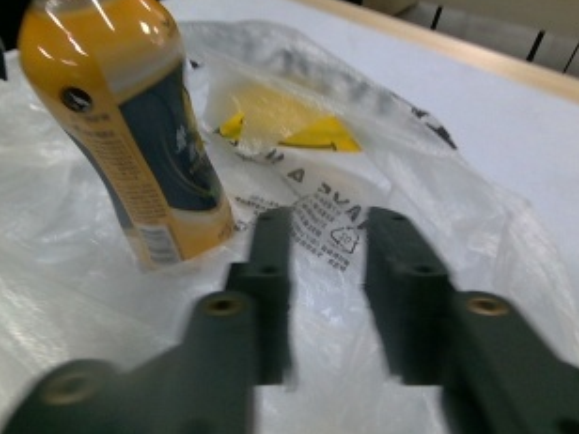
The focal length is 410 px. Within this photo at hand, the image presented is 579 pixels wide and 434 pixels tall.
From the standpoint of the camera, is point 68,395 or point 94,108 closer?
point 68,395

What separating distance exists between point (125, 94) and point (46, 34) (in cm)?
3.0

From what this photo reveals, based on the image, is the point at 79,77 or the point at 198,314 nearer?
the point at 198,314

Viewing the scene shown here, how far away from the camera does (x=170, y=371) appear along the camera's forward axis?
0.060m

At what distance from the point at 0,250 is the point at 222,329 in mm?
271

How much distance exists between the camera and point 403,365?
78 millimetres

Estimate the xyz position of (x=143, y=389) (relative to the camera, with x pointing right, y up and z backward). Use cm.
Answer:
(-2.2, -2.6, -6.0)

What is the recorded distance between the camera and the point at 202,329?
0.215 feet

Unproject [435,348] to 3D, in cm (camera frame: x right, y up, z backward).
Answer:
(2.7, -2.5, -7.6)

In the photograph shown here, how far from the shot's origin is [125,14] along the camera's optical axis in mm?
139

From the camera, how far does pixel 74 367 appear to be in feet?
0.213

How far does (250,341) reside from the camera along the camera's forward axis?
0.202 ft

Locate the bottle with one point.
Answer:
[128, 123]

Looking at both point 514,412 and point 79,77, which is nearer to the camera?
point 514,412

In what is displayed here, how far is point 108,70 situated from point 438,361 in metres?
0.132

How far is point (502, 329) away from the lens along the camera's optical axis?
0.061 metres

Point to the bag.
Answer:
(8, 273)

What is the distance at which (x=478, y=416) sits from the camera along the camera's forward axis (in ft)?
0.196
